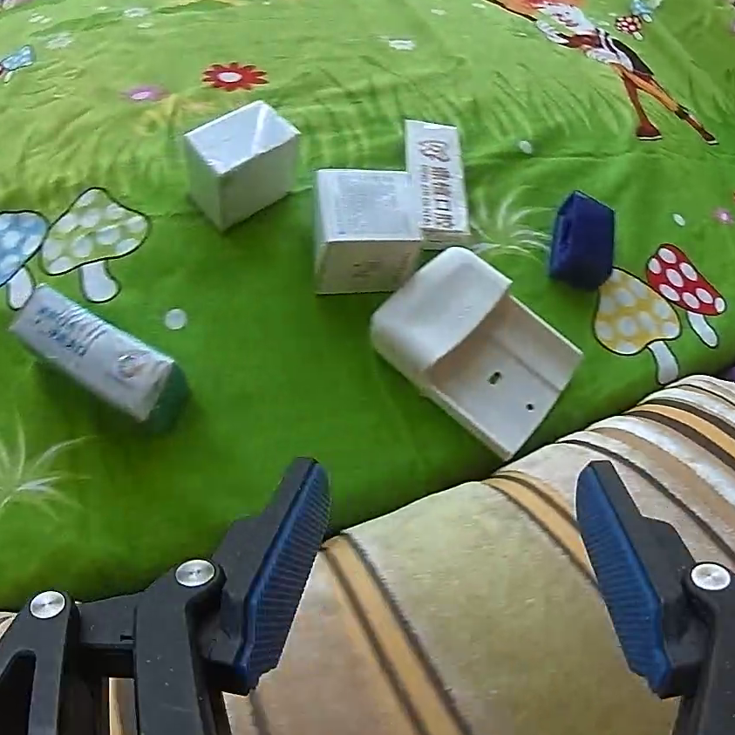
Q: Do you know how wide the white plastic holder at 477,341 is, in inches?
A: Approximately 3.4 inches
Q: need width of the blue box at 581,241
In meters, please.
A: Approximately 0.034 meters
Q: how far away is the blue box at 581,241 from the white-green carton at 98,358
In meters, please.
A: Approximately 0.228 meters
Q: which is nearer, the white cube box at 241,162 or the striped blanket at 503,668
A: The striped blanket
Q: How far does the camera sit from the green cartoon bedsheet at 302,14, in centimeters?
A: Approximately 34.1 centimeters
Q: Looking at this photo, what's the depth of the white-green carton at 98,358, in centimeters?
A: Approximately 16.1 centimeters
